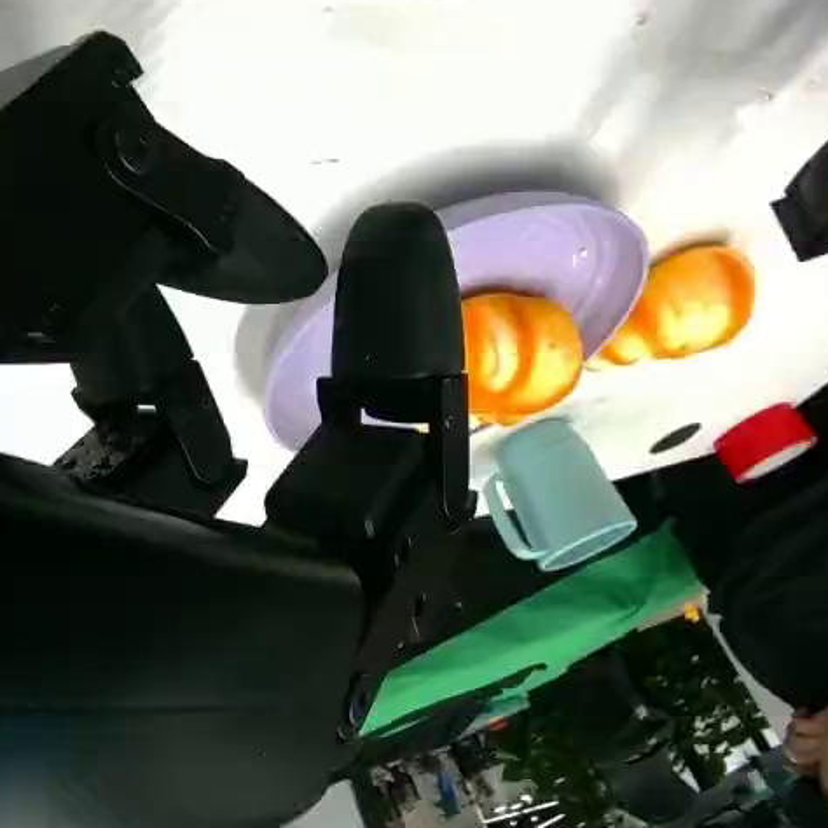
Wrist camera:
To grasp the red roll at 774,435, what opening width is needed? Reply in plain English.
Somewhere near 6.2 centimetres.
What's the depth of the red roll at 774,435 in this frame? Reply in plain English.
74.2 centimetres from the camera.
